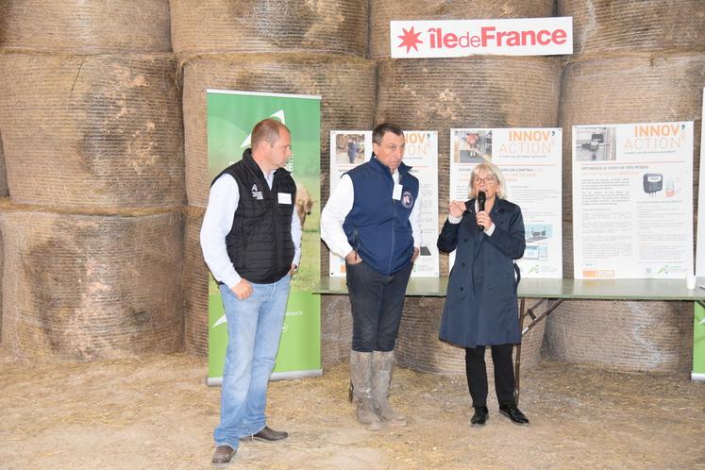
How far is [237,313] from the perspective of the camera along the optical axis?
13.0 feet

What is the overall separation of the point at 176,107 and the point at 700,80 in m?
3.54

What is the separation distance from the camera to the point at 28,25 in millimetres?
5758

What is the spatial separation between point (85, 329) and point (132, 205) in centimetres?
93

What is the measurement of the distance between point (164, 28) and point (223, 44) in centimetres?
67

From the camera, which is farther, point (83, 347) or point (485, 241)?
point (83, 347)

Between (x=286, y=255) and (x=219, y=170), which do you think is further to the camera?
(x=219, y=170)

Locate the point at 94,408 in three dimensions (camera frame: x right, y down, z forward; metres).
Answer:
(-1.51, 1.02, 4.93)

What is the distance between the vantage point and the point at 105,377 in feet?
18.3

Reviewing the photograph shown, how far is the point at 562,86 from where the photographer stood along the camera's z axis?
5805 mm

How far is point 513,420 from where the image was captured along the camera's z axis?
4629 millimetres

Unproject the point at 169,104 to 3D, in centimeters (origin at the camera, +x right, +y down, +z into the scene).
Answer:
(-130, -93, 596)

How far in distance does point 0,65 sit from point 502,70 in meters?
3.46

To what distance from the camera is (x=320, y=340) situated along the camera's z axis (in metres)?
5.66

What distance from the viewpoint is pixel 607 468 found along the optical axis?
13.0 feet

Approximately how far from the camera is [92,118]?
5.71 m

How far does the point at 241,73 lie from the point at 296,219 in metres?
1.64

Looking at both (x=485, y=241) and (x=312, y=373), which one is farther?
(x=312, y=373)

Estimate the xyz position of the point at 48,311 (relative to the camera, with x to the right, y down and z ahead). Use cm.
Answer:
(-213, 54, 589)

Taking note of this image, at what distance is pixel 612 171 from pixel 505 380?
163cm

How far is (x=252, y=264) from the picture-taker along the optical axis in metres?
3.95
